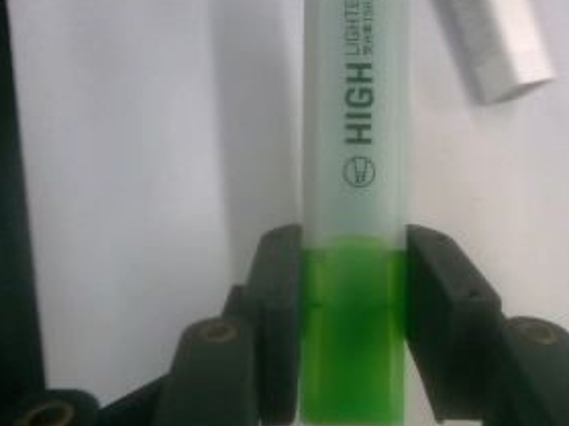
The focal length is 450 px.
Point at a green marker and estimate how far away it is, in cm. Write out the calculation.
Pixel: (353, 223)
Opposite edges: (305, 205), (403, 206)
Size in the image = √((403 - 305)² + (206 - 205)²) = 98 px
Actual size ≈ 1.8 cm
Depth = focal length · actual size / size in the image = 450 · 1.8 / 98 = 8.3 cm
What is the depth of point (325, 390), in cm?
8.2
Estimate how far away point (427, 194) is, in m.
0.16
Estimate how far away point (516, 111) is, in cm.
17.8
